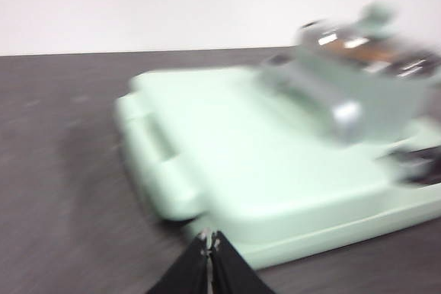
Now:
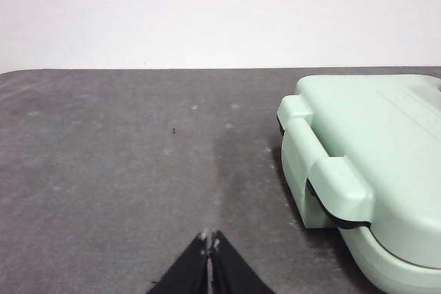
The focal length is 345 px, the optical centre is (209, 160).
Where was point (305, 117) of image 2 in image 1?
[140, 119]
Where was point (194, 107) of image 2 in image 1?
[32, 104]
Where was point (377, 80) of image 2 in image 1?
[205, 75]
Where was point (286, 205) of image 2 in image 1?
[135, 204]
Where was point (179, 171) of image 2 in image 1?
[19, 184]
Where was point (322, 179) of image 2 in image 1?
[157, 184]
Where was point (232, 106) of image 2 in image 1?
[74, 99]
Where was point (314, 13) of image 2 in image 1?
out of view
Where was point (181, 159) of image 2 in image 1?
[21, 169]
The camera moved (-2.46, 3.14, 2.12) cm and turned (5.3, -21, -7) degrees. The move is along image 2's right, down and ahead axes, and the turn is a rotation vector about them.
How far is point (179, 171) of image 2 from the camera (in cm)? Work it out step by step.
In image 1: (19, 184)
Lens distortion: small
Without the rotation = (19, 184) rotated by (-5.3, 21, 7) degrees = (157, 198)
Disparity in y = 198 - 171 = 27 px
Pixels from centre = 198 - 160 = 38 px
Depth = (focal length * move down - pixels from centre * move ahead) / disparity = (345 * 3.14 - 38 * 2.12) / 27 = (1083.3 - 80.56) / 27 = 1002.74 / 27 = 37.1 cm
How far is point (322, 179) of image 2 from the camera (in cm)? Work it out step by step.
In image 1: (157, 184)
Lens distortion: small
Without the rotation = (157, 184) rotated by (-5.3, 21, 7) degrees = (280, 218)
Disparity in x = 280 - 322 = -42 px
Pixels from centre = 280 - 209 = 71 px
Depth = (focal length * move right - pixels from centre * move ahead) / disparity = (345 * (-2.46) - 71 * 2.12) / (-42) = (-848.7 - 150.52) / (-42) = -999.22 / (-42) = 23.8 cm
